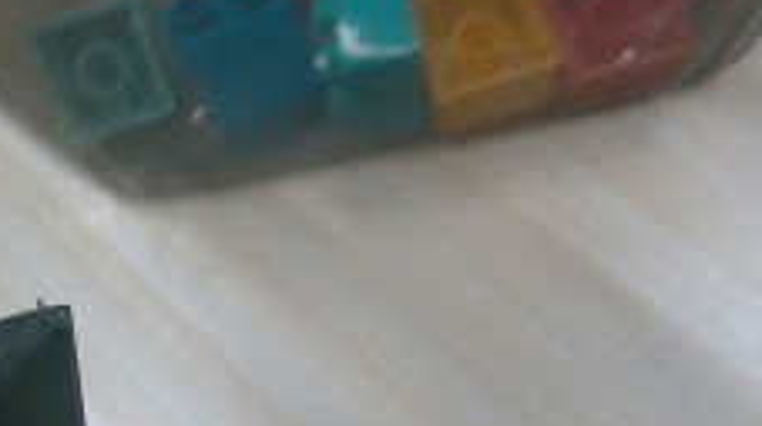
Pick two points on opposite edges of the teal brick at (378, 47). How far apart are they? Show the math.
Actual size: about 2.3 cm
Opposite edges: (322, 56), (418, 42)
Apparent size = sqrt((418 - 322)^2 + (56 - 42)^2) = 97 px
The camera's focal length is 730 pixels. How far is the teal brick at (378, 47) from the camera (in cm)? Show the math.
Distance from the camera = focal length * actual size / apparent size = 730 * 2.3 / 97 = 17.3 cm
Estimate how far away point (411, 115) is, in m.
0.193
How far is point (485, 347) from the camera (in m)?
0.183
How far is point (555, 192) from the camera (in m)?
0.197
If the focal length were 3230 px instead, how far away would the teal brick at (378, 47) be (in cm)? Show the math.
Distance from the camera = focal length * actual size / apparent size = 3230 * 2.3 / 97 = 76.6 cm
